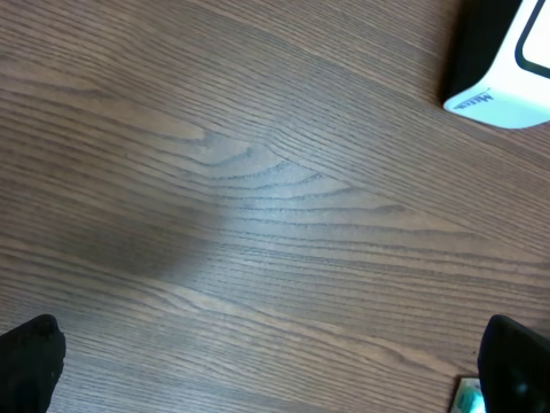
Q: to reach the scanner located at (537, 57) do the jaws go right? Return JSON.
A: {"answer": true}
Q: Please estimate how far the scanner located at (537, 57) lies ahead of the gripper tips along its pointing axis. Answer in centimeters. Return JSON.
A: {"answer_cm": 22.0}
